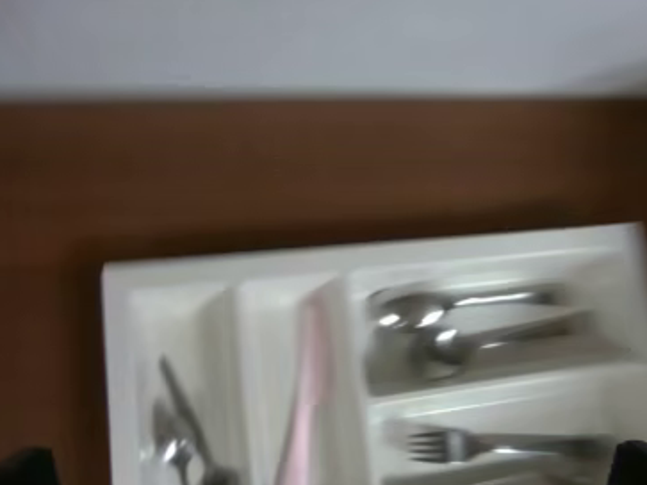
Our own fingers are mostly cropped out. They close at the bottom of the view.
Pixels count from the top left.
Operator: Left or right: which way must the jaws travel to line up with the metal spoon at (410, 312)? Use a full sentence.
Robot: To line up with the metal spoon at (410, 312), the gripper must shift right.
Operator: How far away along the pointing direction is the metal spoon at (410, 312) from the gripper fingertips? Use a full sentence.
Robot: Counting only the direction the gripper points, the metal spoon at (410, 312) is ahead of the jaw tips by 365 mm.
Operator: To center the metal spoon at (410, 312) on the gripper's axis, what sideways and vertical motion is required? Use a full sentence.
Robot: The in-plane displacement from the gripper axis to the metal spoon at (410, 312) amounts to 63 mm right and 183 mm down.
